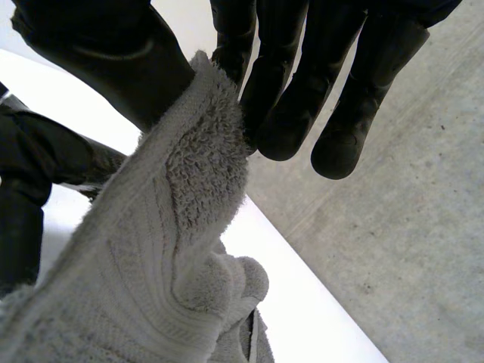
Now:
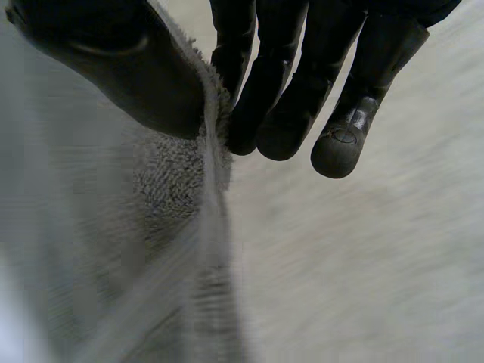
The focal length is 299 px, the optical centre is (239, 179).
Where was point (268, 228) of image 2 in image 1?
[471, 206]
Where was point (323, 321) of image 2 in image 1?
out of view
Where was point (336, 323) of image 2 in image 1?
out of view
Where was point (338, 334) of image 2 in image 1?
out of view
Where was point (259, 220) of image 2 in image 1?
[459, 200]
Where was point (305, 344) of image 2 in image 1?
out of view
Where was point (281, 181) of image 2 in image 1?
[477, 158]
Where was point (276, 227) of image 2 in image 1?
[481, 204]
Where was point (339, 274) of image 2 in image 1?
out of view
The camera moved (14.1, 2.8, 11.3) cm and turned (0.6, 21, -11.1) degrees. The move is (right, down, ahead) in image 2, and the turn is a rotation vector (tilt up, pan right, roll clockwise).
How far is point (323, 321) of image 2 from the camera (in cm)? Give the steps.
In image 1: out of view, so can't triangulate
Estimated depth ≈ 53.8 cm
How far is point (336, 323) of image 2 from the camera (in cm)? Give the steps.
In image 1: out of view, so can't triangulate
Estimated depth ≈ 53.5 cm
